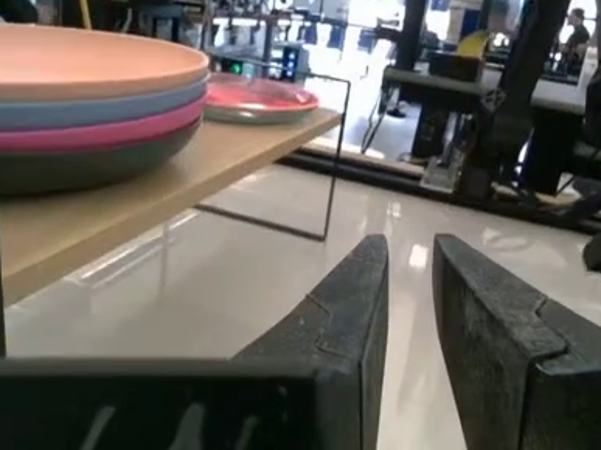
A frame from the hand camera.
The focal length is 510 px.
[request] What's the fingertip-to-target distance if the target is the orange plate located at (31, 48) in inches? Round it.
[reply] 11
